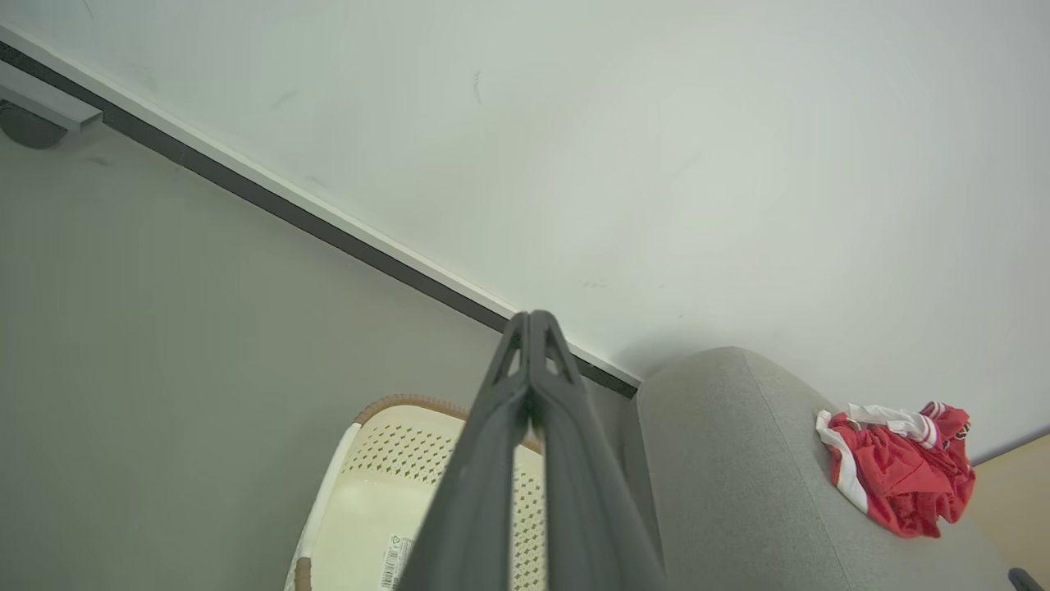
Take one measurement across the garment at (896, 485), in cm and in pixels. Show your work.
Physical span ≈ 16.7 cm
Edges: (894, 411), (898, 535)
Span in the image = √((898 − 894)² + (535 − 411)²) = 124 px
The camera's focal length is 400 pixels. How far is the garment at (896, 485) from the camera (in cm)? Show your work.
Depth = focal length × physical span ÷ span in the image = 400 × 16.7 ÷ 124 = 53.9 cm
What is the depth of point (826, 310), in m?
0.78
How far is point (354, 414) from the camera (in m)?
0.53
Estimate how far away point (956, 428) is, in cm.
52.8
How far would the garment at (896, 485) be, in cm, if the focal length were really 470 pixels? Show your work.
Depth = focal length × physical span ÷ span in the image = 470 × 16.7 ÷ 124 = 63.3 cm
